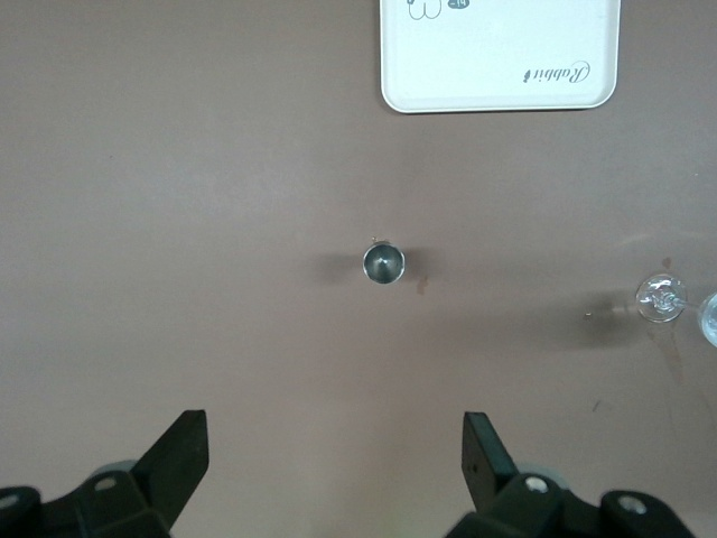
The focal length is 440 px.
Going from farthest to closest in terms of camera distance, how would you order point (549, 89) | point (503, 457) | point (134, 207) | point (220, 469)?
point (220, 469) → point (134, 207) → point (549, 89) → point (503, 457)

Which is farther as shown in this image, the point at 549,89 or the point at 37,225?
the point at 37,225

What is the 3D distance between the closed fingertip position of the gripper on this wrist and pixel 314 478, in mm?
555

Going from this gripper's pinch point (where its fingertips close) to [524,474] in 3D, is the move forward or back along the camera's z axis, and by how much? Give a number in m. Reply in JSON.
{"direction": "back", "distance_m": 0.049}

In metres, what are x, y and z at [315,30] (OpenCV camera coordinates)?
(-0.062, -0.324, 0.575)

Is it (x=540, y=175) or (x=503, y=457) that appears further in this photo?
(x=540, y=175)

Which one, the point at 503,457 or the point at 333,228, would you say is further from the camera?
the point at 333,228

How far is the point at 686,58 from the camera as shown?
0.566 m

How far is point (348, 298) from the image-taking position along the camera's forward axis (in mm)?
621

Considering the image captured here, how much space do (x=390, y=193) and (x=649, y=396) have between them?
477 millimetres

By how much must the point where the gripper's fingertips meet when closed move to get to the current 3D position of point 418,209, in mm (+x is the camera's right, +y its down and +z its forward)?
(88, -152, 438)

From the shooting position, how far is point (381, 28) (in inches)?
22.50

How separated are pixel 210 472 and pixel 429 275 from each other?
0.448 m

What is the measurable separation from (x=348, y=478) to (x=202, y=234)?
16.58 inches

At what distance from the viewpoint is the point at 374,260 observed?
22.02 inches

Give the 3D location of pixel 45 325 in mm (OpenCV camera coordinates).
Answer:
(-469, 77, 637)

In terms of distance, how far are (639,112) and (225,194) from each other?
57.3cm

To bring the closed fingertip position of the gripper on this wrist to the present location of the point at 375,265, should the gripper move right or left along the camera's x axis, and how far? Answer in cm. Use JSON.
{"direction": "right", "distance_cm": 2.8}

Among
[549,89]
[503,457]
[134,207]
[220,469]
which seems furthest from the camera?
[220,469]

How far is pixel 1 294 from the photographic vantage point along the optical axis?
2.074ft

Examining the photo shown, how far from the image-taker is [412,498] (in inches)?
25.85

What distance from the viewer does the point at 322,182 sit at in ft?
1.972

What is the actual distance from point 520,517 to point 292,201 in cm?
55.0

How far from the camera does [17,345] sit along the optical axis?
642 mm

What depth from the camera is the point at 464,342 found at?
2.047 ft

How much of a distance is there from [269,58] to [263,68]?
1.5cm

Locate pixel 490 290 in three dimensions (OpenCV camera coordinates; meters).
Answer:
(0.181, 0.024, 0.613)
